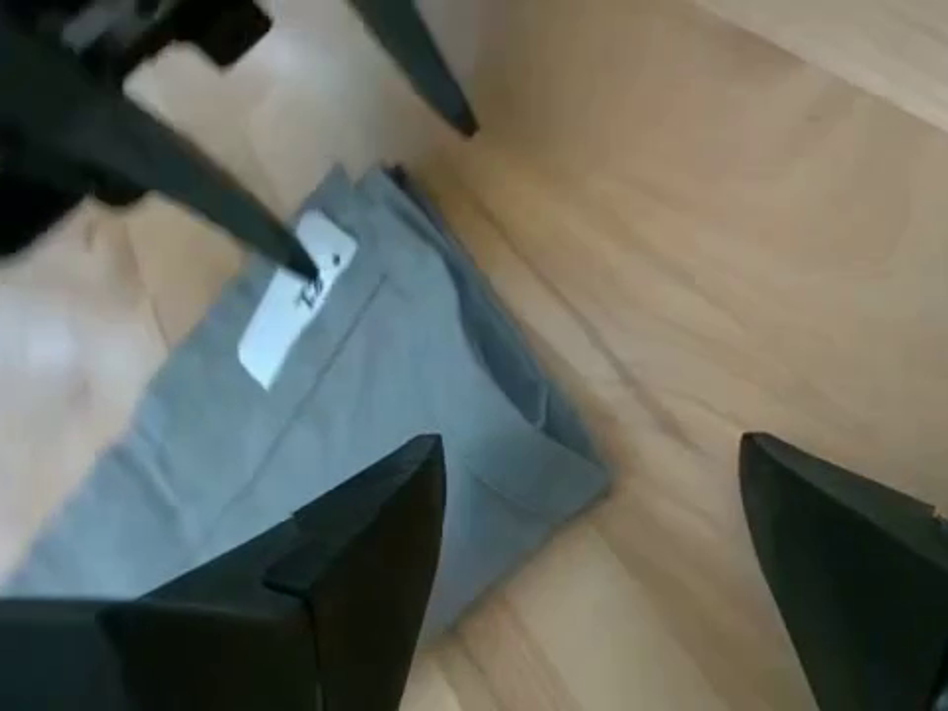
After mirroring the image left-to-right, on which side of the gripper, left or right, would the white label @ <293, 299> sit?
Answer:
right
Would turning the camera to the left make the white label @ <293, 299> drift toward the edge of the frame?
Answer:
no
